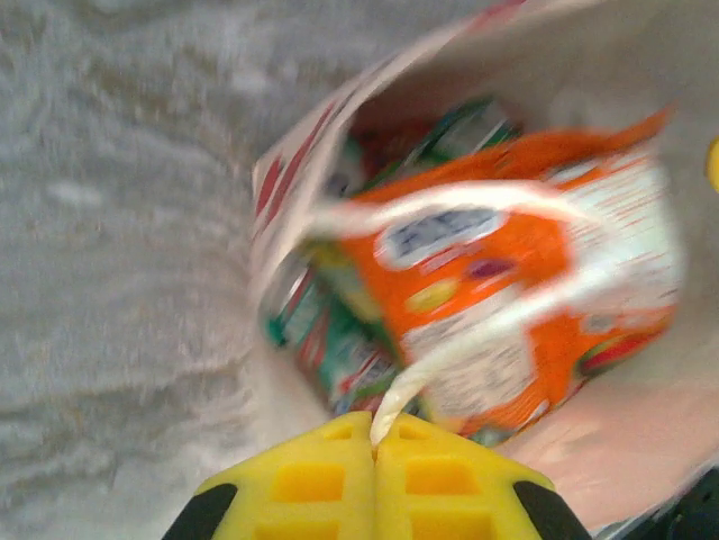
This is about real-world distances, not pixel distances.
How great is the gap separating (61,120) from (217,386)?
215 millimetres

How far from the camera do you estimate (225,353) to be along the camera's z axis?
1.075 ft

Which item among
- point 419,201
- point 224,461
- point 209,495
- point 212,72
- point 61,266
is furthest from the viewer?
point 212,72

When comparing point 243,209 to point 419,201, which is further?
point 243,209

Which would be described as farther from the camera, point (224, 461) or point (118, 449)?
point (224, 461)

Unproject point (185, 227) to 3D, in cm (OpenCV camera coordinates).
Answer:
(-13.3, -3.2, 32.6)

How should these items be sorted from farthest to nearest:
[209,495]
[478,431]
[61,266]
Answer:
[61,266] > [478,431] > [209,495]

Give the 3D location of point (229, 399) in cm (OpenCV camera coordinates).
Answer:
(-10.0, 9.6, 32.6)

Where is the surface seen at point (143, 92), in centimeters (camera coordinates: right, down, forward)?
(-16.4, -13.1, 32.3)

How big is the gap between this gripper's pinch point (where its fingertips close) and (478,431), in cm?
8.8

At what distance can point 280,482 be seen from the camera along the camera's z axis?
0.225 ft

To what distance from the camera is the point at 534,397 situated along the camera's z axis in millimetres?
170

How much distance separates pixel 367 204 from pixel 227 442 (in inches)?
9.96

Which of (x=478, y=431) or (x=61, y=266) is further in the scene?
(x=61, y=266)

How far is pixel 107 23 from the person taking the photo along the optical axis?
0.318 metres

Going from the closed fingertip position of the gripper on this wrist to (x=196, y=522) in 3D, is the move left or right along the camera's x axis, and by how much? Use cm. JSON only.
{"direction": "left", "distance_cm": 2.3}

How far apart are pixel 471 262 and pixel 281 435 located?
0.246m

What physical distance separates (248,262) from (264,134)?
10.4 cm

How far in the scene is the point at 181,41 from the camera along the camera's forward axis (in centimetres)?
33.6

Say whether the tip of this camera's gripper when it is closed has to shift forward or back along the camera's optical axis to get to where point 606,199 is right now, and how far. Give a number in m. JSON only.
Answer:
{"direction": "forward", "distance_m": 0.064}

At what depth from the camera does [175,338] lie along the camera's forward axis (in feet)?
1.038

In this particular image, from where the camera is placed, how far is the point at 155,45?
0.329 m

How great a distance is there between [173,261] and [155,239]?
0.020m

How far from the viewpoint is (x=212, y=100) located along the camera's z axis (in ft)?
1.117

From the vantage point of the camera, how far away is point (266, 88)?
35.7 centimetres

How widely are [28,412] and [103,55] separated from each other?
0.250 m

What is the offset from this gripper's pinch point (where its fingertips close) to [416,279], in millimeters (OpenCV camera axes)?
(16, -32, 61)
